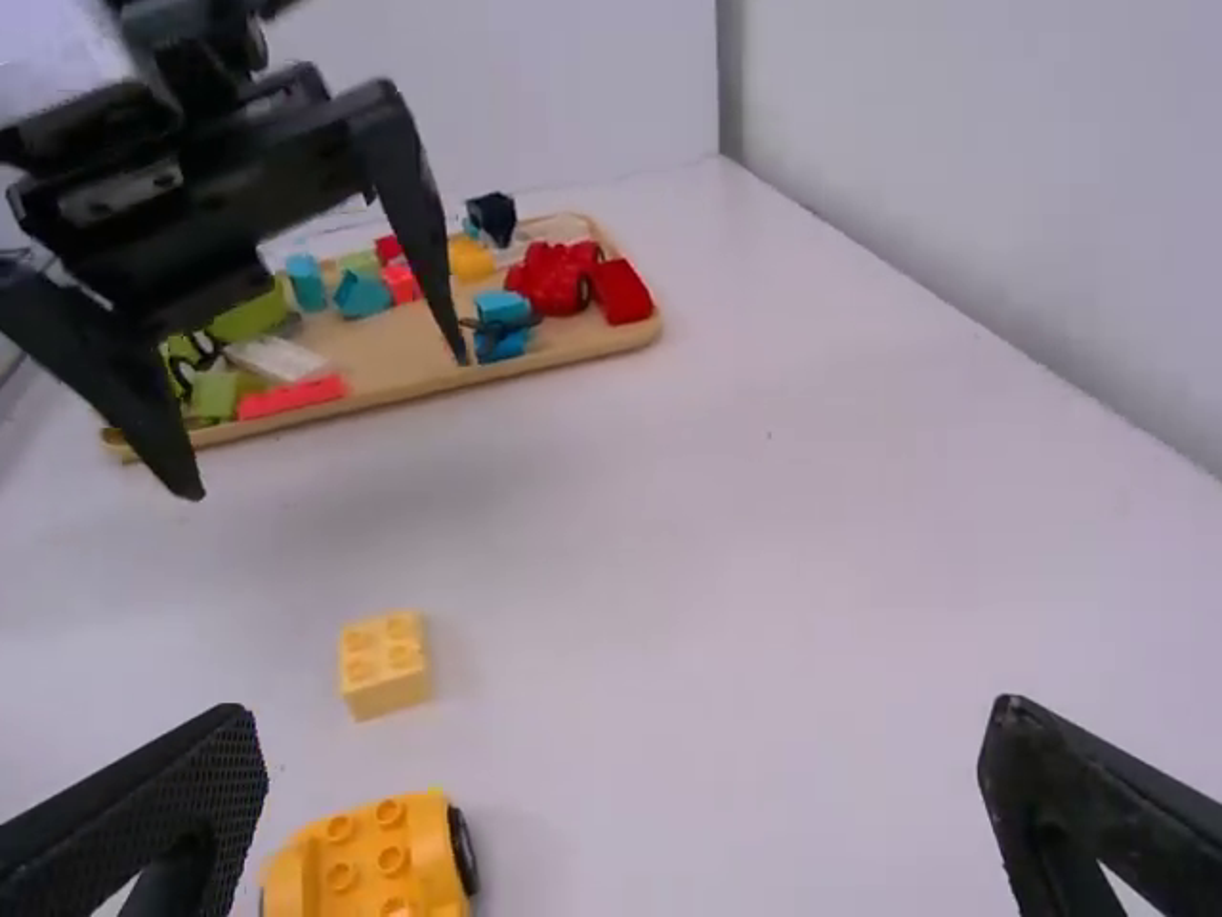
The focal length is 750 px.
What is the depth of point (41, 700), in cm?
32.4
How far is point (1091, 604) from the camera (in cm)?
30.7
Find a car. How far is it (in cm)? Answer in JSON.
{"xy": [373, 864], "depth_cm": 23.1}
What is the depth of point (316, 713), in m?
0.304
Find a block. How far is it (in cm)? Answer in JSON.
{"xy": [384, 663], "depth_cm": 29.6}
